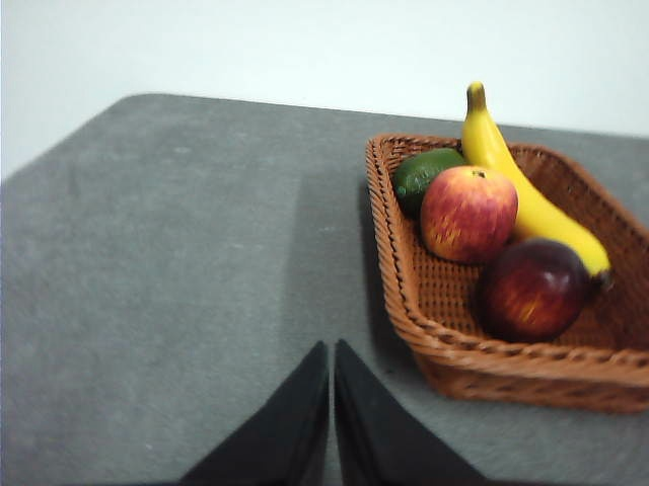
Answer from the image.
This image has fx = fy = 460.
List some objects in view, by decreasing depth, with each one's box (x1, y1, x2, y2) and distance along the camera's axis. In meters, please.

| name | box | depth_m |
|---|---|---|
| yellow banana | [461, 82, 610, 280] | 0.399 |
| green avocado | [392, 148, 466, 218] | 0.384 |
| red apple | [420, 166, 518, 263] | 0.320 |
| red apple | [475, 238, 590, 342] | 0.256 |
| brown wicker basket | [366, 134, 649, 412] | 0.211 |

